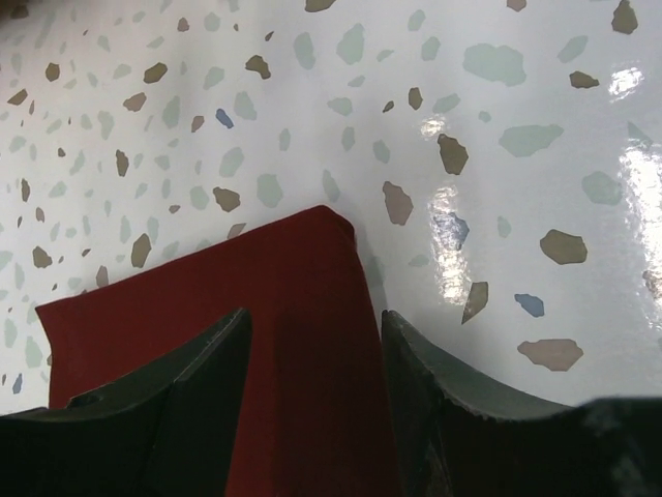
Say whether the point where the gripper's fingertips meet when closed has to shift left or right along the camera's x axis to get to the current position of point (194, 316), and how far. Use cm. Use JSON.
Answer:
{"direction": "left", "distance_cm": 6.2}

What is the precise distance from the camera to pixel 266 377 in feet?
0.589

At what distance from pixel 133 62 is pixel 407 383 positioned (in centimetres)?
27.2

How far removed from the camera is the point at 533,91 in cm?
15.8

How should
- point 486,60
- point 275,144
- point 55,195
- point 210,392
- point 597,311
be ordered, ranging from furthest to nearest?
point 55,195
point 275,144
point 486,60
point 597,311
point 210,392

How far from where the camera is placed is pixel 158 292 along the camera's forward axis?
0.687ft

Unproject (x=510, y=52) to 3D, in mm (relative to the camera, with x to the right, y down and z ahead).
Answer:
(71, -81, 163)

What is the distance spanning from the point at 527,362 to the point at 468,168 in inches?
3.14

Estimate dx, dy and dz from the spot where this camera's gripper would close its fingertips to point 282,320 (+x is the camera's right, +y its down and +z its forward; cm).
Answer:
(-1.6, 0.6, 3.0)

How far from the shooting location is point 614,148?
145mm

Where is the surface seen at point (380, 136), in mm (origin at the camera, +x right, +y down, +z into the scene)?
(19, -53, 184)

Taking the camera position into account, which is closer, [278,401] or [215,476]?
[215,476]

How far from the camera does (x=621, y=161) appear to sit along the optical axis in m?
0.144

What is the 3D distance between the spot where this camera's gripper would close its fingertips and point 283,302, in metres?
0.035

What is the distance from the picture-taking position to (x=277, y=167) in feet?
0.679

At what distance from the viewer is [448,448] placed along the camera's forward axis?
6.4 cm

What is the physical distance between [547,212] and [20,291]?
34.8 centimetres

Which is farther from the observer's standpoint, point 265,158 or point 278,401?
point 265,158

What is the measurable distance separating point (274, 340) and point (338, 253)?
0.049m

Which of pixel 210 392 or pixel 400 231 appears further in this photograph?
pixel 400 231

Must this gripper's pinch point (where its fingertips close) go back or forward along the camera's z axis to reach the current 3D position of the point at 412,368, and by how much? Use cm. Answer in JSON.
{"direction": "back", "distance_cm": 5.6}

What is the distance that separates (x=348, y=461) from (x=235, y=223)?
0.128m

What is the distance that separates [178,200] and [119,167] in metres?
0.060

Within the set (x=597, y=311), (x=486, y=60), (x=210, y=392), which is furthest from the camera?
(x=486, y=60)

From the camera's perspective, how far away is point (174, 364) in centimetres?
9.2

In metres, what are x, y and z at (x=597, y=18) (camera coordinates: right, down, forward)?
(0.098, -0.088, 0.151)

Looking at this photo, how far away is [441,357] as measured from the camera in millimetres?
97
